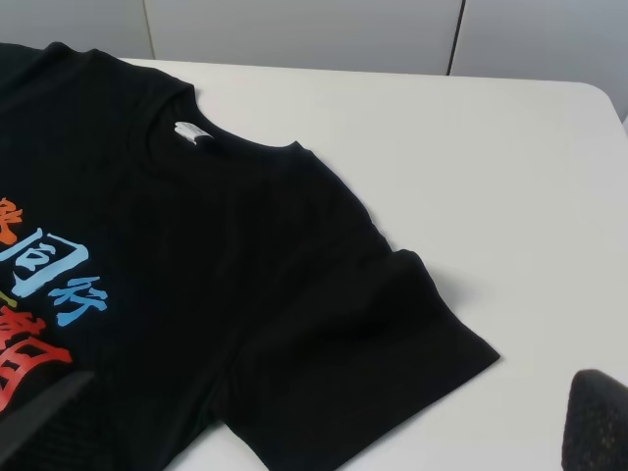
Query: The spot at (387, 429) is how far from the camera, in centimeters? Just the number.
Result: 37.7
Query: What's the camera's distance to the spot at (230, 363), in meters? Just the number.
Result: 0.403
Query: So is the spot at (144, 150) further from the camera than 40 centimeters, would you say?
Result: yes
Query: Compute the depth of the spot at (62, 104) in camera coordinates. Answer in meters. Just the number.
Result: 0.596
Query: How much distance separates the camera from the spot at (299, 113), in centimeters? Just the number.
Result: 60.5
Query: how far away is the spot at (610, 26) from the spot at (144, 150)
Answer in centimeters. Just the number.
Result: 56.3
